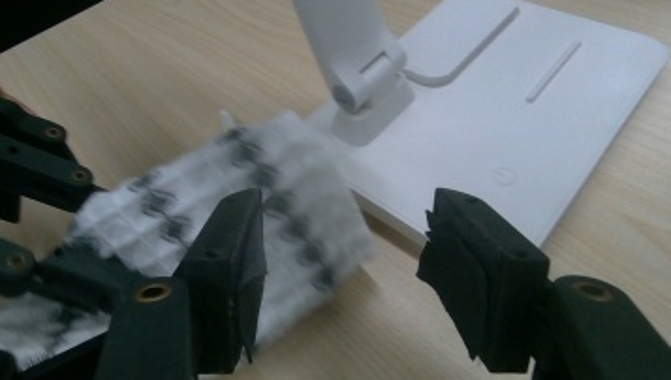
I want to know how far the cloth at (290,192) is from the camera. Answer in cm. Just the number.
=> 15.4
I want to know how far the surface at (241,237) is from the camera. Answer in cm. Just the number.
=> 7.7
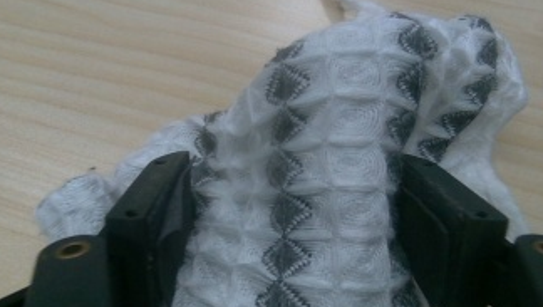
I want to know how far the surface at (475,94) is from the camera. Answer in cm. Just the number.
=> 9.4
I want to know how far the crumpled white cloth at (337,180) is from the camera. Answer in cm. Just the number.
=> 7.4
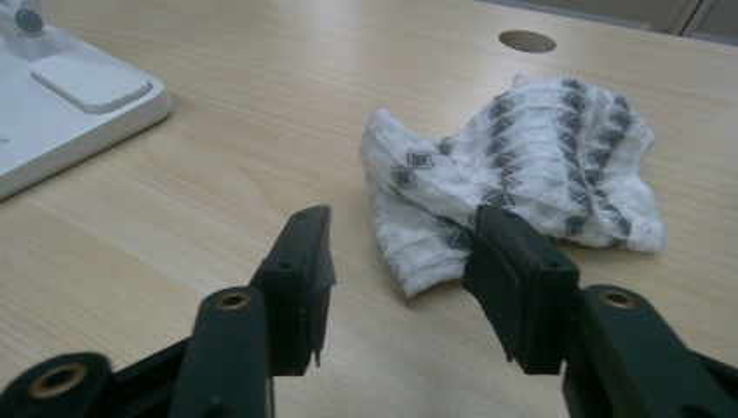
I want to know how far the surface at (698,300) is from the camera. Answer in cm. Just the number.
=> 15.7
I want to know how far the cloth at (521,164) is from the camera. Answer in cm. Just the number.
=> 16.2
